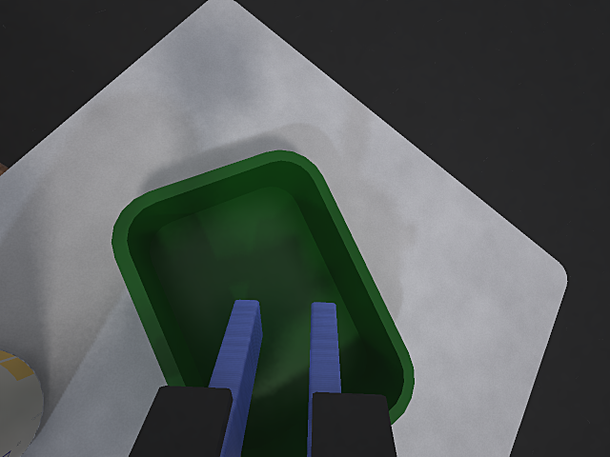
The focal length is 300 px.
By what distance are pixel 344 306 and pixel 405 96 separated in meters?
1.022

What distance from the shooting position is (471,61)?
112.3 centimetres

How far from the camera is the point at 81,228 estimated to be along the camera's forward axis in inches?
5.77

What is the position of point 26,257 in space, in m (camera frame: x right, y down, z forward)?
(-0.128, 0.013, 0.139)

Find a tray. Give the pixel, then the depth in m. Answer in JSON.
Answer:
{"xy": [272, 260], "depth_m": 0.164}

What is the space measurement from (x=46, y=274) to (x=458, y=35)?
4.682 ft

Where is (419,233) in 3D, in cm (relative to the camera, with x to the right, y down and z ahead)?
(7.4, 0.3, 19.4)

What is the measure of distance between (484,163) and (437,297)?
3.422ft

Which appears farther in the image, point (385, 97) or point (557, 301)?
point (385, 97)

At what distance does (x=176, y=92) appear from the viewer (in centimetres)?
17.2

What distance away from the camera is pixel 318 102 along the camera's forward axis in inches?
7.66

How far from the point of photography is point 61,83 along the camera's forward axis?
0.745 m

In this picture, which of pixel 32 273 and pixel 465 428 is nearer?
pixel 32 273

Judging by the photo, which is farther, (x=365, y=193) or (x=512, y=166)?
(x=512, y=166)

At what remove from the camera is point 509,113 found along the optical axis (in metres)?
1.119

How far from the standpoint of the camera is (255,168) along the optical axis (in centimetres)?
13.4

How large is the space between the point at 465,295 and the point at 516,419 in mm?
79

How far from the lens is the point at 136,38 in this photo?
816 millimetres
